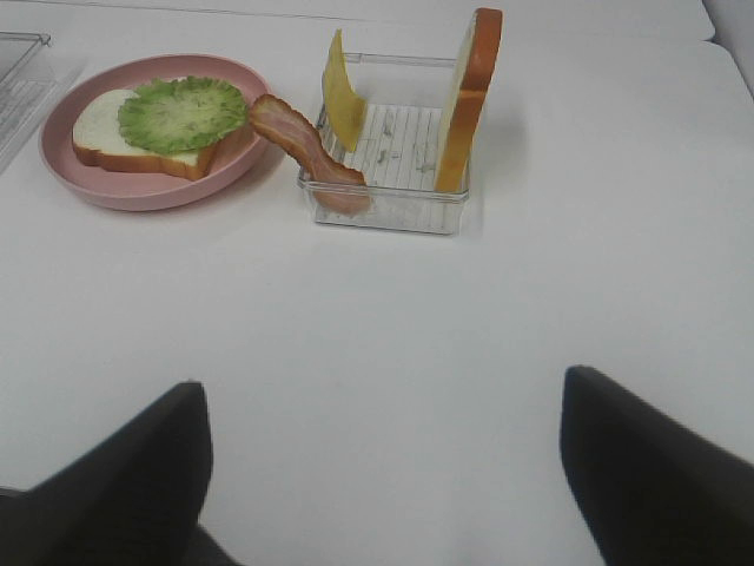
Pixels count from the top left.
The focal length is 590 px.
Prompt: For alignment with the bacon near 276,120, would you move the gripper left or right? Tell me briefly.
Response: Left, I think.

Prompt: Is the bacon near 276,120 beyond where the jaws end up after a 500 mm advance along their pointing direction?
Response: nope

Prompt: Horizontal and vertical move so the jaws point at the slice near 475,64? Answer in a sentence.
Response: Shift 78 mm to the right and 53 mm up.

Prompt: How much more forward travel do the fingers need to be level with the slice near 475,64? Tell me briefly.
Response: The slice near 475,64: 345 mm.

